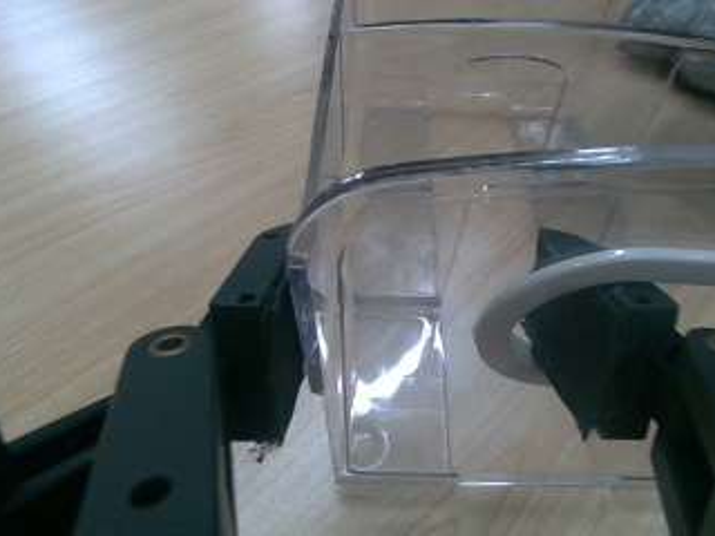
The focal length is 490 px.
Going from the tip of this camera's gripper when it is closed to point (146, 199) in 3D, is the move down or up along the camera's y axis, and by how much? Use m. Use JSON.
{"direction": "up", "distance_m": 0.031}

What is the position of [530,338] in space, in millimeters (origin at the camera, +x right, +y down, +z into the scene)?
(36, 15, 98)

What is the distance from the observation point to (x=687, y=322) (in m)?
0.21

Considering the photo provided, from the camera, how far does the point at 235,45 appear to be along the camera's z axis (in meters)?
0.36

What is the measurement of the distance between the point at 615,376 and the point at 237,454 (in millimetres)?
144

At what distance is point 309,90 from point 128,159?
122 millimetres

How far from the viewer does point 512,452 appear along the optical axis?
180 millimetres

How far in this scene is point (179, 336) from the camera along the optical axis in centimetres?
7.9

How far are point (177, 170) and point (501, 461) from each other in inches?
8.72

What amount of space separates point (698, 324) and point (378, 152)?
19.1cm

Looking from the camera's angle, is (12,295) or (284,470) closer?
(284,470)

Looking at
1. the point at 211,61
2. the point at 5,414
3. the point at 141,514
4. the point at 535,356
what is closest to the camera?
the point at 141,514

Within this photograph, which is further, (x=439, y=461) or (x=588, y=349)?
(x=439, y=461)

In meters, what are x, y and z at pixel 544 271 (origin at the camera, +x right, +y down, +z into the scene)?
(0.033, 0.001, 0.083)

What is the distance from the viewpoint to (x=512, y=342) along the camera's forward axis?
3.69 inches

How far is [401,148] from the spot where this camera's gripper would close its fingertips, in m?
0.20

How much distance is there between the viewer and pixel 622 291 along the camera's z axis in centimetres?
7.7

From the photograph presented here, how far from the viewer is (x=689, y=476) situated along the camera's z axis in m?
0.07

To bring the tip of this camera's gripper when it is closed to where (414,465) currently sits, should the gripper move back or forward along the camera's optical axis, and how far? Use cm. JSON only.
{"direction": "forward", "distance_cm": 7.1}

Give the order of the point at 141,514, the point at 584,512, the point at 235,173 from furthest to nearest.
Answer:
the point at 235,173 > the point at 584,512 > the point at 141,514

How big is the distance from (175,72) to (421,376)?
0.890 ft

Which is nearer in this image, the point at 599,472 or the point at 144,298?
the point at 599,472

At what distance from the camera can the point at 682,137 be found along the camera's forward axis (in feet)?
1.01

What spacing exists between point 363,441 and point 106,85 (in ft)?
0.94

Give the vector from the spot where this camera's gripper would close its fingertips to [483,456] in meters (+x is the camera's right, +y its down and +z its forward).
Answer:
(0.035, 0.076, 0.072)

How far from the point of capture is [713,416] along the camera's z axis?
0.06 metres

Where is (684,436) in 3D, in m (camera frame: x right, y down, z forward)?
(0.048, 0.025, 0.068)
